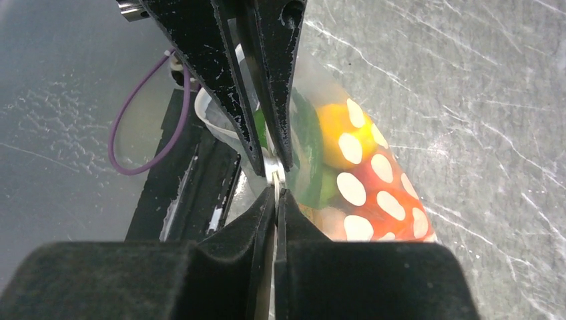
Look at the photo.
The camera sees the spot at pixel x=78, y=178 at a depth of 41.4 cm.
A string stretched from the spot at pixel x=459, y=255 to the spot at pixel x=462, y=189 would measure 8.5 cm.
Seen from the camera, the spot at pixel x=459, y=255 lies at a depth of 35.9 cm.
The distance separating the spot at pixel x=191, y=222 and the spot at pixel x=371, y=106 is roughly 29.7 cm.
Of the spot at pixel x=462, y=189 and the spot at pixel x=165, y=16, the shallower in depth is the spot at pixel x=165, y=16.
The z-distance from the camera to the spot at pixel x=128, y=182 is 40.7 cm.
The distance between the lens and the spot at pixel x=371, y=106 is 41.1 cm.
